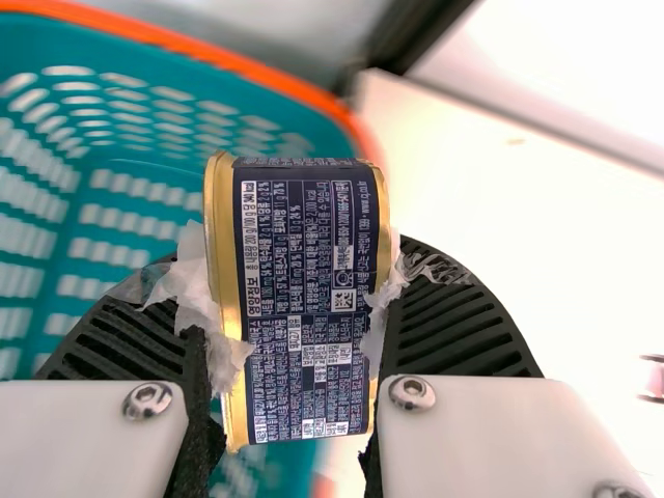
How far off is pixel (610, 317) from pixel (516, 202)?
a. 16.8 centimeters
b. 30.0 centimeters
a.
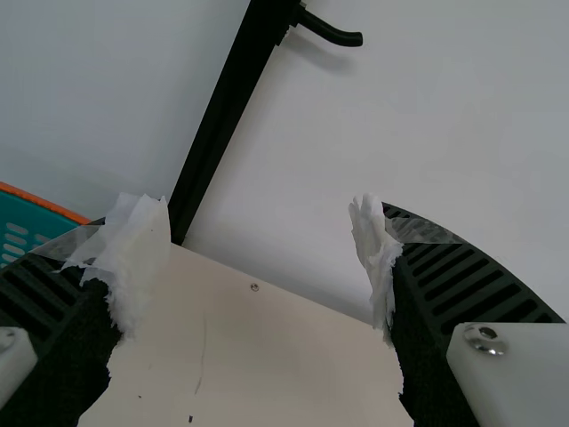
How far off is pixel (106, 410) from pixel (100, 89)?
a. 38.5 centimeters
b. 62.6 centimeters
a.
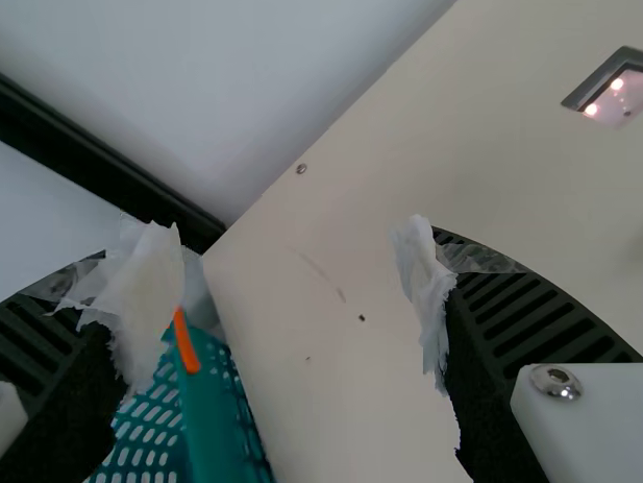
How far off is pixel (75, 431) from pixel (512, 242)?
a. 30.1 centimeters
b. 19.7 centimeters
a.
